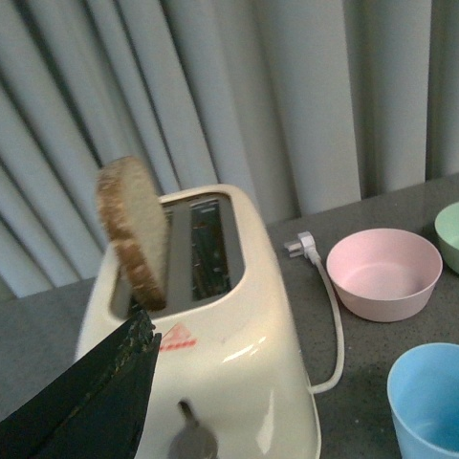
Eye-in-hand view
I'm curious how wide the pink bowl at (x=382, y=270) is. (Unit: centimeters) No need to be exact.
11 cm or so.
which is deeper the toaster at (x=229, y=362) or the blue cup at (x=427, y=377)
The blue cup lies farther out.
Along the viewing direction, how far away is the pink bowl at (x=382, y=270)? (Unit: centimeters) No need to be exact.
That's 45 cm.
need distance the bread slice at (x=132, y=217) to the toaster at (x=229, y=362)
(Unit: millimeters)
About 116 mm apart.
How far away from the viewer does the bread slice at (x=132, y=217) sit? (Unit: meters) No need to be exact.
The bread slice at (x=132, y=217) sits about 0.25 m away.
